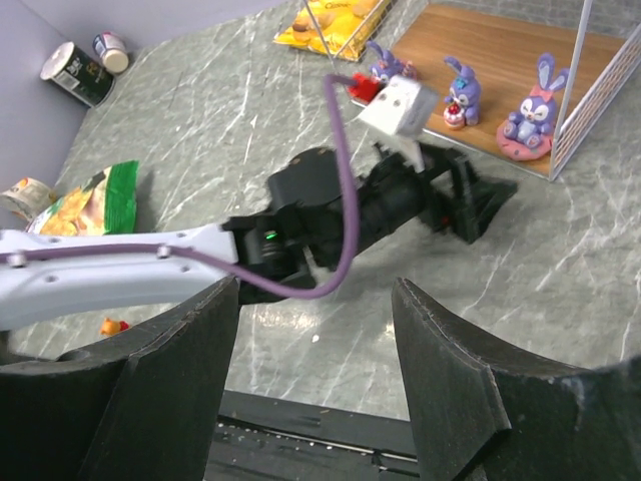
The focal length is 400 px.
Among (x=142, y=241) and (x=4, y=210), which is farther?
(x=4, y=210)

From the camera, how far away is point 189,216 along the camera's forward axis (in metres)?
0.632

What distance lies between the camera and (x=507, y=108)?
467 millimetres

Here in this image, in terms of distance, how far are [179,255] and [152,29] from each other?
78.6cm

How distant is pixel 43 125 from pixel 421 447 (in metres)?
1.042

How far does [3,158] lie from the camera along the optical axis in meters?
0.786

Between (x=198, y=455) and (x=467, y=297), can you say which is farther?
(x=467, y=297)

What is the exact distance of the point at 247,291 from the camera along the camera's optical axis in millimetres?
354

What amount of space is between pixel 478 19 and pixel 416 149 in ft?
1.093

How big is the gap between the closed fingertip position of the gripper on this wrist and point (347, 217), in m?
0.154

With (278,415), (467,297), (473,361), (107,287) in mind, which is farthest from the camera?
(278,415)

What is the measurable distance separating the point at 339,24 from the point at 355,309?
0.458 m

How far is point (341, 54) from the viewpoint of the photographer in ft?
2.031

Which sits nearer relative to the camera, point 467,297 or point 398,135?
point 398,135

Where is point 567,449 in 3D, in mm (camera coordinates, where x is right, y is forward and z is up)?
(27, 44, -24)

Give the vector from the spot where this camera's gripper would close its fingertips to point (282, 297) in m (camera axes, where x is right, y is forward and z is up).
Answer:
(-0.038, 0.223, -0.037)

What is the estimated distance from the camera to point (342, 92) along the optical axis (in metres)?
0.604

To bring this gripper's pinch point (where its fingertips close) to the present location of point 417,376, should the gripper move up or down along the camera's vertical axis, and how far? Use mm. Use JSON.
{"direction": "down", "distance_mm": 18}

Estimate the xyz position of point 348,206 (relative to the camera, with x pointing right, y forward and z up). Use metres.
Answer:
(0.014, 0.290, 0.023)

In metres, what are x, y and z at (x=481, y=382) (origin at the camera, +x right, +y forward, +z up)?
(0.024, 0.060, -0.022)

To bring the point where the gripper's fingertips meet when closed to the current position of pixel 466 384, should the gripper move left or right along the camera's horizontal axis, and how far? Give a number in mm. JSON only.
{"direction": "right", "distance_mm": 29}

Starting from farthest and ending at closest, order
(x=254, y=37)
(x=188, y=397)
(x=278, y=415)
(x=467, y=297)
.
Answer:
1. (x=254, y=37)
2. (x=278, y=415)
3. (x=467, y=297)
4. (x=188, y=397)

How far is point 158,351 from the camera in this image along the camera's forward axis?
80 millimetres

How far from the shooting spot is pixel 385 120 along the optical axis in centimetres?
31.9

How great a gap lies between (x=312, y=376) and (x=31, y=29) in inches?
37.80

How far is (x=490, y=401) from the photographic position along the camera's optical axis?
57mm

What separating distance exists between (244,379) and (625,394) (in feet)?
1.605
